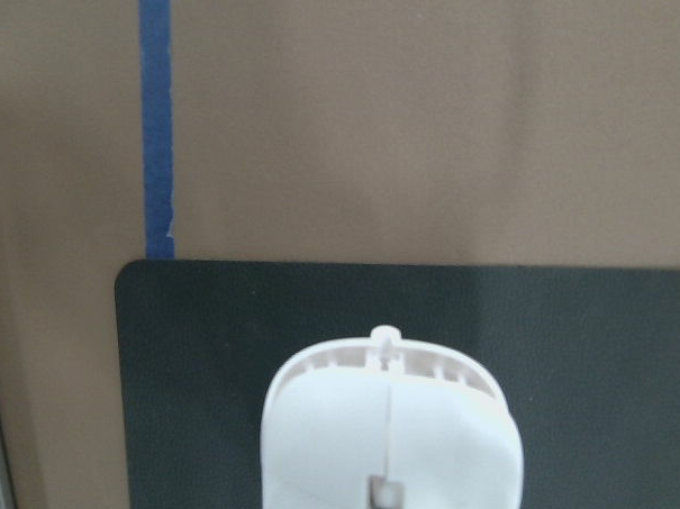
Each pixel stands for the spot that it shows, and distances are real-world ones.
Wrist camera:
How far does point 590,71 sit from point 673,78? Best guess: 2.6 cm.
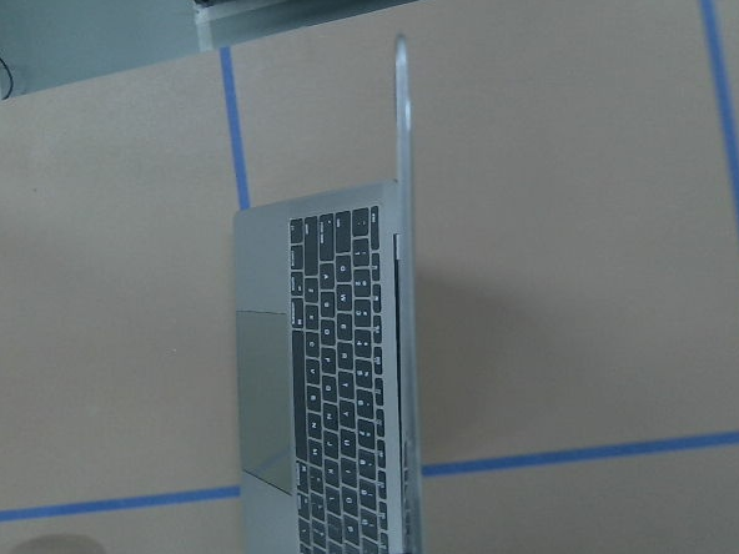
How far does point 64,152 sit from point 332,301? Best guess: 33.1 cm.
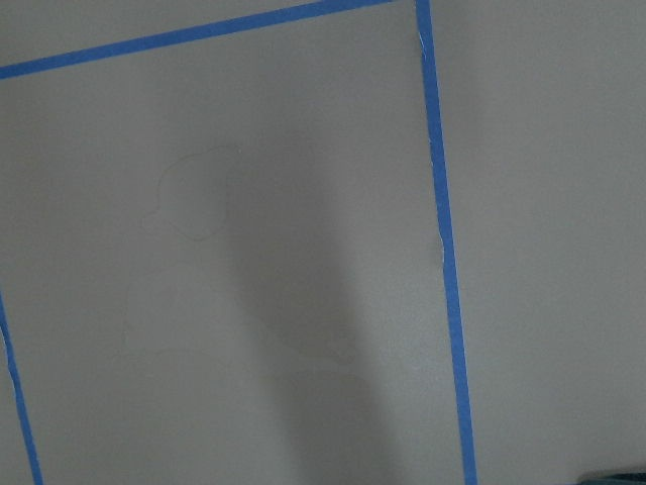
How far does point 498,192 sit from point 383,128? Best guess: 9.9 cm.
